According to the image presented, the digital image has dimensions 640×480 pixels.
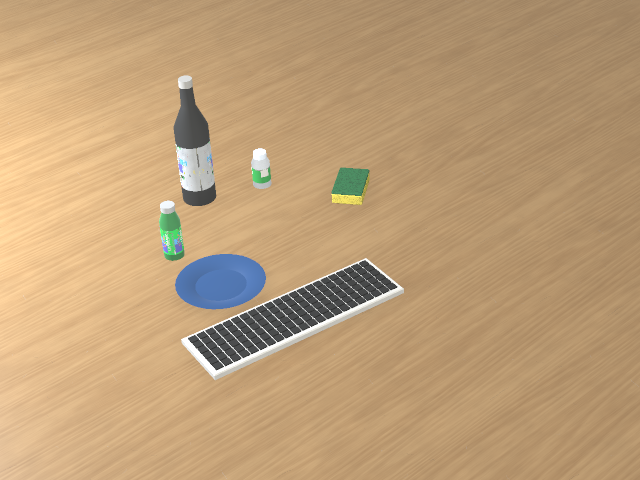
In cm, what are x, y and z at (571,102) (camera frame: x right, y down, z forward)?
(63.3, -34.6, 293.1)

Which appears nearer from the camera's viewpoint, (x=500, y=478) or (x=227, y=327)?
(x=500, y=478)

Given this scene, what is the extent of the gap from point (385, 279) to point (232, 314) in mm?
315

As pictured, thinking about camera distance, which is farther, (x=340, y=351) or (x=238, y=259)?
(x=238, y=259)

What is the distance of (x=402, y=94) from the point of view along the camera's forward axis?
118.29 inches

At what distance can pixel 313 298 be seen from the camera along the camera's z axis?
2.302 metres

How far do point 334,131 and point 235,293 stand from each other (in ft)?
2.206

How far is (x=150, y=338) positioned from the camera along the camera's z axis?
225.0 centimetres

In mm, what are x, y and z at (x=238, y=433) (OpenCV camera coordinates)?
(-142, 337, 2029)

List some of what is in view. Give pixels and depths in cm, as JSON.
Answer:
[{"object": "sponge", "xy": [350, 186], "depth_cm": 260.3}, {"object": "bottle", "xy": [193, 149], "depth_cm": 253.5}]

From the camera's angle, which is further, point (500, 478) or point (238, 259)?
point (238, 259)

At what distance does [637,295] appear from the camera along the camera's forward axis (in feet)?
7.515

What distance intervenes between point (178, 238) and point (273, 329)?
0.337 metres

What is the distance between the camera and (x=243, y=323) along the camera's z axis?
2.248 metres

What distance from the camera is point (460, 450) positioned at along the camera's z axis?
1.972 metres

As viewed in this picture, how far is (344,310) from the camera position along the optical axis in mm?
2267

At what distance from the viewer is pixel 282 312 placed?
7.448ft

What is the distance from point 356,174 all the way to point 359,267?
0.335 metres
